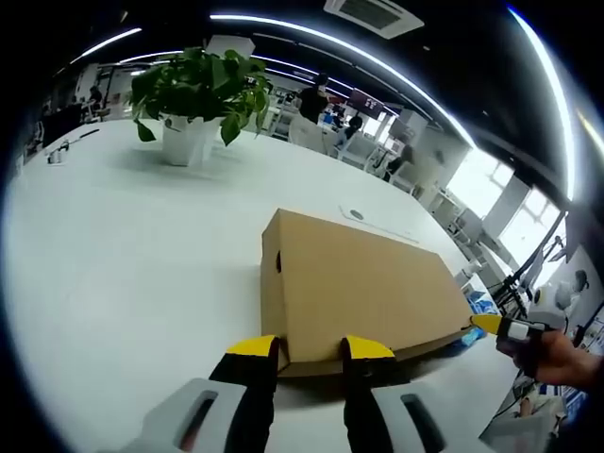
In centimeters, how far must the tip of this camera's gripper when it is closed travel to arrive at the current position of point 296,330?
1.3

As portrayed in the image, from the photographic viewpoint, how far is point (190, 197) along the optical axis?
30.9cm

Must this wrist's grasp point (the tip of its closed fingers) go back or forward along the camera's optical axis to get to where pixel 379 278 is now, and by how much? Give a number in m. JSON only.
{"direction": "forward", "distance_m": 0.051}

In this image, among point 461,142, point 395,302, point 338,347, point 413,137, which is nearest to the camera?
point 338,347

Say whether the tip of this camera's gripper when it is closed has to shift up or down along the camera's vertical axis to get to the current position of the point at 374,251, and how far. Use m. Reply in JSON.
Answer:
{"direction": "up", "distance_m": 0.045}

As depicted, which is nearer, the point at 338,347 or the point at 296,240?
the point at 338,347

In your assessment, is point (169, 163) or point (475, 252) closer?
point (169, 163)

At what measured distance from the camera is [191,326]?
0.543ft

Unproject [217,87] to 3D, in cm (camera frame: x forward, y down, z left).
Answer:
(23.6, -27.9, 16.4)

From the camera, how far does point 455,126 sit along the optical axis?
10.476 ft

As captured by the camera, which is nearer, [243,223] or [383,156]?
[243,223]

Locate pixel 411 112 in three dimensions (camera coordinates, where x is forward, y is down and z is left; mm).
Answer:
(4153, -3768, -2821)

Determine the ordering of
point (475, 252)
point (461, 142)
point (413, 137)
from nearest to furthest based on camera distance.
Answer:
point (475, 252) < point (413, 137) < point (461, 142)

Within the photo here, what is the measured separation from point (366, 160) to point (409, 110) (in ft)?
12.297

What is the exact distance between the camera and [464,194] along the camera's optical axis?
3530mm

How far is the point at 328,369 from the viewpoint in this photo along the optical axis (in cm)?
12.0

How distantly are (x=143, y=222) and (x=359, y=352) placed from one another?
0.324 m

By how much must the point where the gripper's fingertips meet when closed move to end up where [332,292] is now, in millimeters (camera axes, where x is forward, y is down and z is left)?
(19, -17, -19)

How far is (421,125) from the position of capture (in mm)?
4300

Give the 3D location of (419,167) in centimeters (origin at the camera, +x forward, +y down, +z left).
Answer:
(254.2, -120.3, -165.6)

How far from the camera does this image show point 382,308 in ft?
0.499

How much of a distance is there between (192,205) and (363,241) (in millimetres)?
286

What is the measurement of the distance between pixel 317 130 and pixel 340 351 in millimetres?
2839

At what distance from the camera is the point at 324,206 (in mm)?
479

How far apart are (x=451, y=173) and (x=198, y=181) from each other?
5.359m

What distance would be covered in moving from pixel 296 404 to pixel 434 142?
616.9 cm

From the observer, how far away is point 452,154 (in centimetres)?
376.1
